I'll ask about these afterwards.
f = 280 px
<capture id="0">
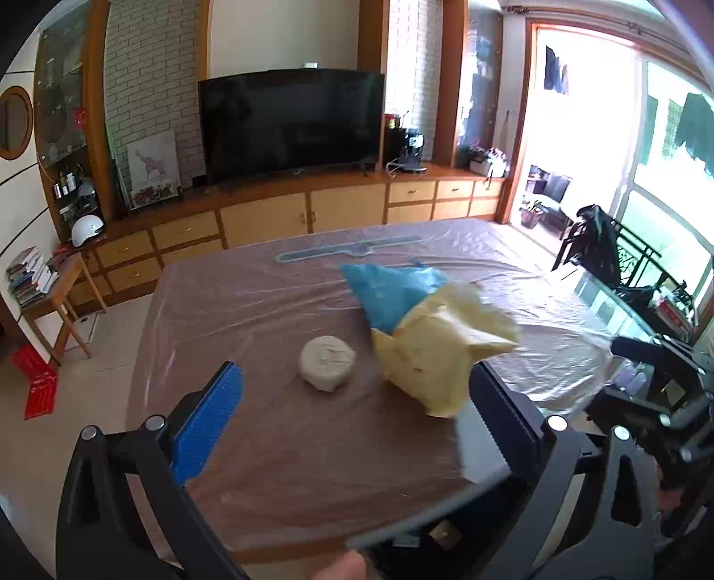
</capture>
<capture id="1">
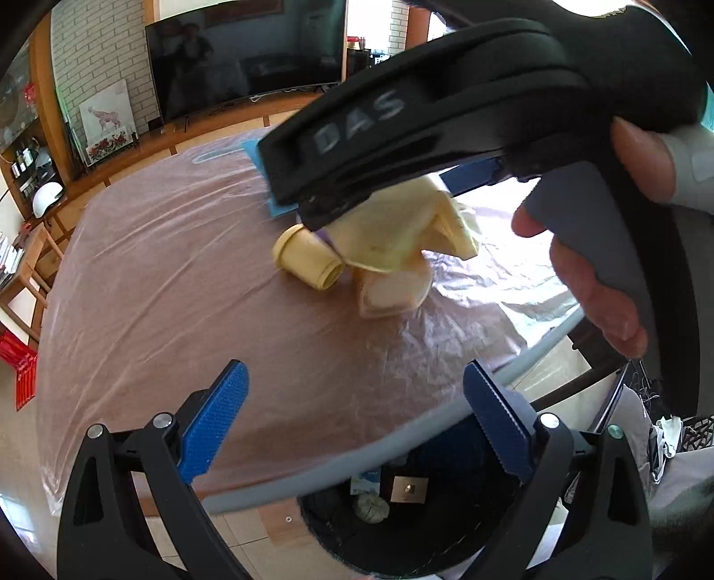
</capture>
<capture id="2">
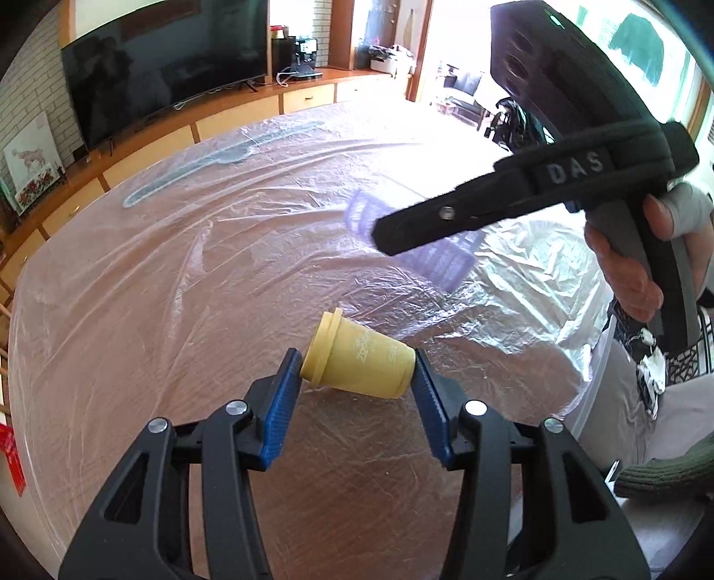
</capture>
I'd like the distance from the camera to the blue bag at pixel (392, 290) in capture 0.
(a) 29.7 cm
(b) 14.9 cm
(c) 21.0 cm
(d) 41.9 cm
a
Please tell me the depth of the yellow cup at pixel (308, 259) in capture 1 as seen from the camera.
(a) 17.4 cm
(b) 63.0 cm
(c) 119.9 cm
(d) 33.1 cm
a
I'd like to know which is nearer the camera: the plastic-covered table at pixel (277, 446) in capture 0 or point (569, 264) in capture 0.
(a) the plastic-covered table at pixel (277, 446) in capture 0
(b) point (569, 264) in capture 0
a
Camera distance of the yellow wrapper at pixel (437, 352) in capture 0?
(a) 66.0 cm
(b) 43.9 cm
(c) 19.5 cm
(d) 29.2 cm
c
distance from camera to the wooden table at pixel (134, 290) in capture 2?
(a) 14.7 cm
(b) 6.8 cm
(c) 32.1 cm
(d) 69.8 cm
a
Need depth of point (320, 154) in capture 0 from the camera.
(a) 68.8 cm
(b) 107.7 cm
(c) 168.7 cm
c
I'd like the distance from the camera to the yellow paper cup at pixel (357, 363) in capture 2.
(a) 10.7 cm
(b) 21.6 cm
a
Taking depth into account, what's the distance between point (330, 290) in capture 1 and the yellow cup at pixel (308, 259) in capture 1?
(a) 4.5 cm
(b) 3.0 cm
b
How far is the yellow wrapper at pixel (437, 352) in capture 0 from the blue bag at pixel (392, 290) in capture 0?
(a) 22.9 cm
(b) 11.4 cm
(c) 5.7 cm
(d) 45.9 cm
b
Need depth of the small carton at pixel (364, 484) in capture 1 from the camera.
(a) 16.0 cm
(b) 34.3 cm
b
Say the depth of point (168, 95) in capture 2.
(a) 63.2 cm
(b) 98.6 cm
b
